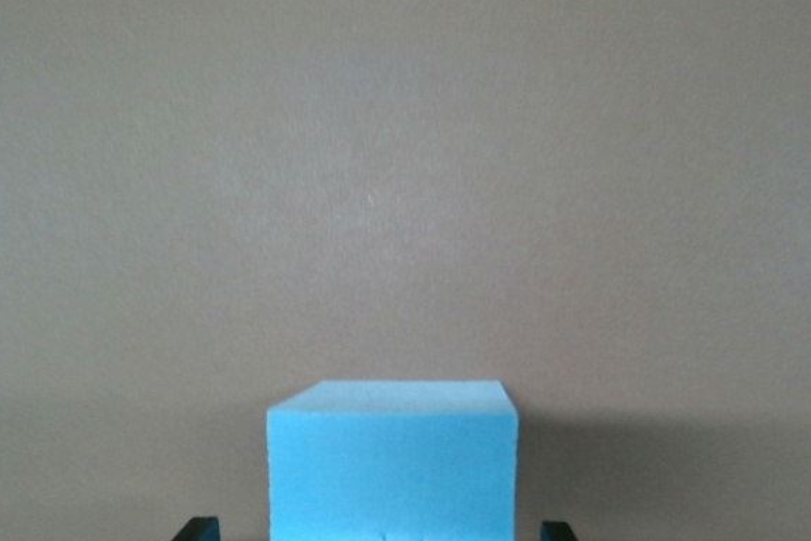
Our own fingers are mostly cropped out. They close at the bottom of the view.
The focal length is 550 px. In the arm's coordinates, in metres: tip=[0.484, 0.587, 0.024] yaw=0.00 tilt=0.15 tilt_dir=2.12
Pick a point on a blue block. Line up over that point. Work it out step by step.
Blue block: pixel (394, 472)
Going straight down, the gripper lands at: (385, 533)
Offset right in the picture ≈ 0.008 m
Offset up in the picture ≈ 0.027 m
Picture right, in the arm's axes = (cos(yaw), sin(yaw)) = (cos(0.00), sin(0.00)) = (1.000, 0.000)
Picture up, in the arm's axes = (-sin(yaw), cos(yaw)) = (0.000, 1.000)
Move = offset right × picture right + offset up × picture up = 0.008 × (1.000, 0.000) + 0.027 × (0.000, 1.000) = (0.008, 0.027) m
Target = tip + move = (0.484, 0.587) + (0.008, 0.027) = (0.492, 0.614) m
Distance to move = √(0.008² + 0.027²) = 0.028 m
Already lined up (within 0.02 m)? 0.028 ≥ 0.02, so no
